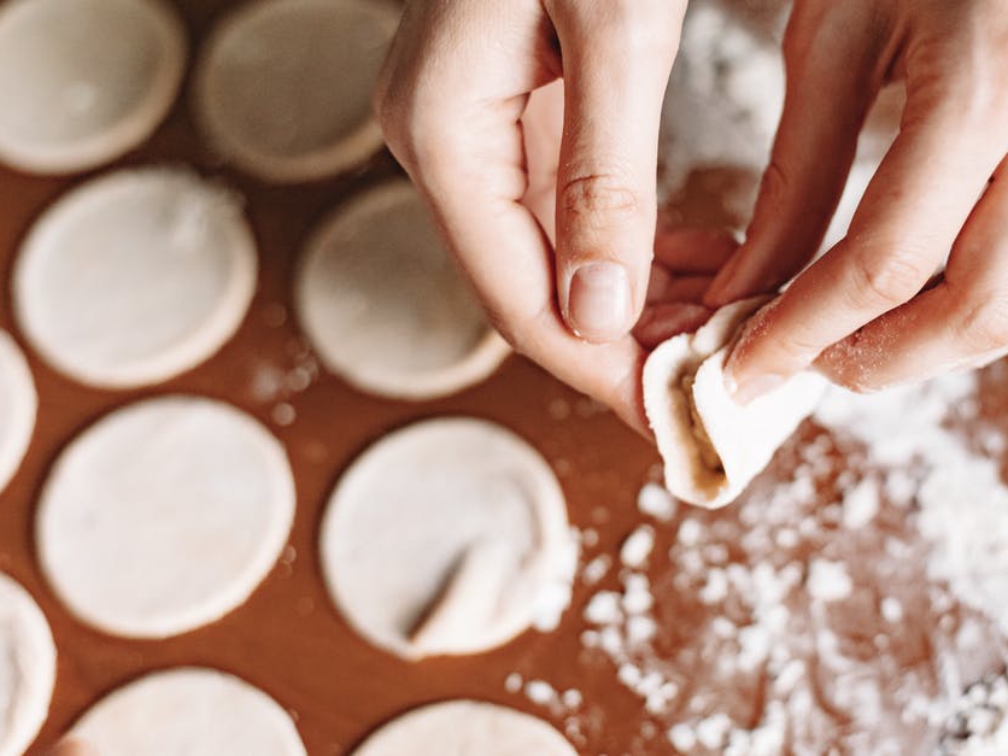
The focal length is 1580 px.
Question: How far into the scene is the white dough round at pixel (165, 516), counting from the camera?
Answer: It's 0.377 m away.

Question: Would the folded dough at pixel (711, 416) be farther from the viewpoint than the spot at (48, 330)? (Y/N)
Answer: N

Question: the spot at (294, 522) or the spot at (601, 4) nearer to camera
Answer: The spot at (601, 4), I think.

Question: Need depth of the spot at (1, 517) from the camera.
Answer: Close to 0.379 m.

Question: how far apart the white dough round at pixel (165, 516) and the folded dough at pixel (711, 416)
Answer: About 0.139 m.

